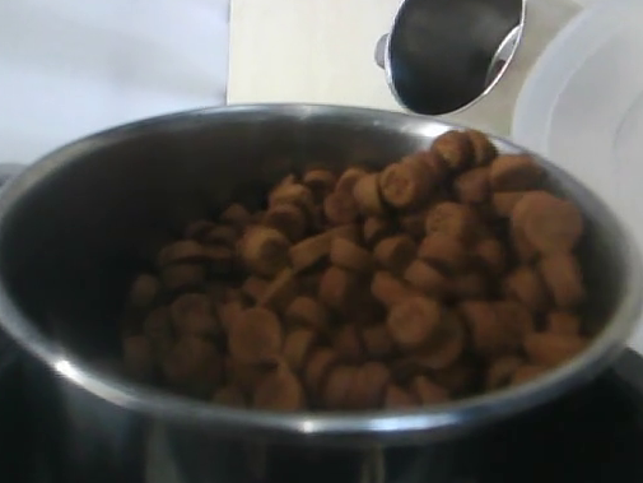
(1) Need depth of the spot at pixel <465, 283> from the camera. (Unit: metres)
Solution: 0.102
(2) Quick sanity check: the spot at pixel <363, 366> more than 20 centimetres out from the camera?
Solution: no
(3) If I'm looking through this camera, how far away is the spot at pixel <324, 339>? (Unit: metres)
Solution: 0.094
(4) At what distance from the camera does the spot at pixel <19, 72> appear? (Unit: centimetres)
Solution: 50.4
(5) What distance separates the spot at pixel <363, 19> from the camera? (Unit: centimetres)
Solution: 45.7
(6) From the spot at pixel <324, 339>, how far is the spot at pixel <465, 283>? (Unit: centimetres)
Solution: 2.5
